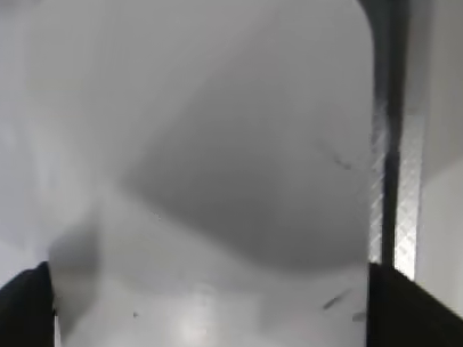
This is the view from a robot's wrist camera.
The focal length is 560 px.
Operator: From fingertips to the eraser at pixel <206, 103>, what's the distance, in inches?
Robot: The eraser at pixel <206, 103> is 1.7 inches away.
